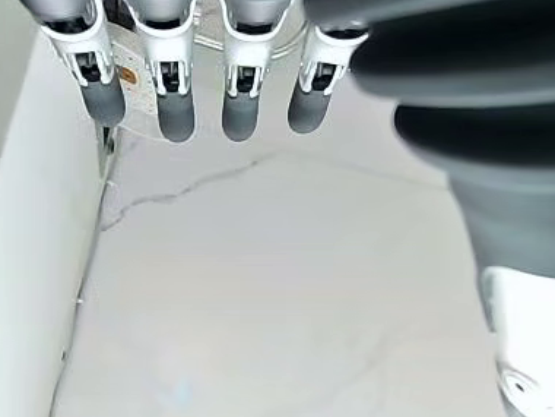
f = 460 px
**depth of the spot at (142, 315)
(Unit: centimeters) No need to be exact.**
Somewhere near 54 cm.

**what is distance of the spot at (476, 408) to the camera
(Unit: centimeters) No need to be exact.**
62 cm.

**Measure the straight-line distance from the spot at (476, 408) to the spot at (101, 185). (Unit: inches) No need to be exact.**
My estimate is 22 in.

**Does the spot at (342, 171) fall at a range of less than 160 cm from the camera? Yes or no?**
yes

